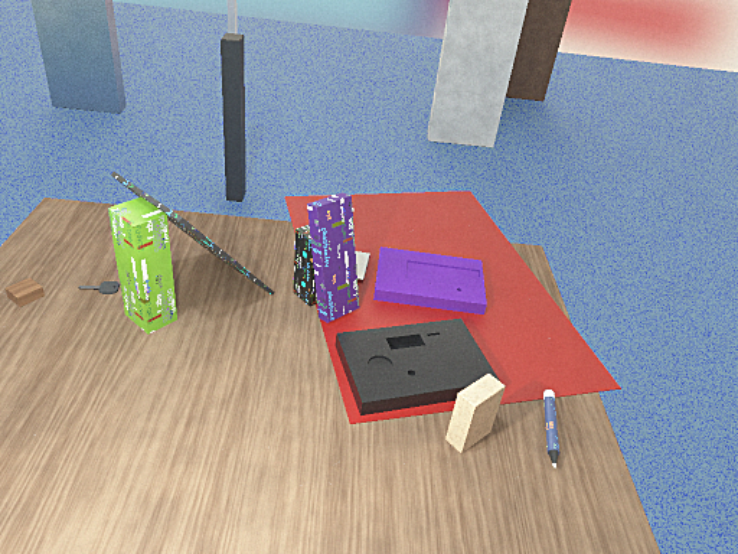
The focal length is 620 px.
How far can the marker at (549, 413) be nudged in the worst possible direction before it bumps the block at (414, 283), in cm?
18
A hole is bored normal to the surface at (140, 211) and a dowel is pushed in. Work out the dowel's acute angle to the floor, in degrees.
90
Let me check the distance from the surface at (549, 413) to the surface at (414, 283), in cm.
31
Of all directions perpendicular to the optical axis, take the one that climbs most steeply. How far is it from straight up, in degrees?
36
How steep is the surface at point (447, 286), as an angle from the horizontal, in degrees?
6
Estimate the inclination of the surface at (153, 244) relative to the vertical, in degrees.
0
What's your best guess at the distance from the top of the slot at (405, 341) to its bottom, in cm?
2
